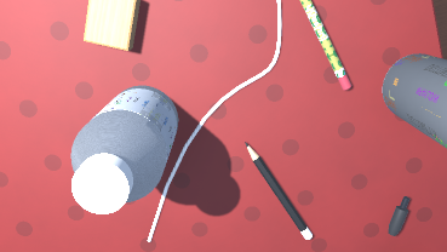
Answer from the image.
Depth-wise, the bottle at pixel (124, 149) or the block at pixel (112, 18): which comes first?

bottle

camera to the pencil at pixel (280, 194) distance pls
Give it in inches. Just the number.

16.1

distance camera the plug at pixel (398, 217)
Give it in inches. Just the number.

16.3

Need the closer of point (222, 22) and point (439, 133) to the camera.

point (439, 133)

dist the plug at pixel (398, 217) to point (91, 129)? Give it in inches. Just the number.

10.7

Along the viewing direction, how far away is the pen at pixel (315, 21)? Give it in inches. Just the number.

14.7

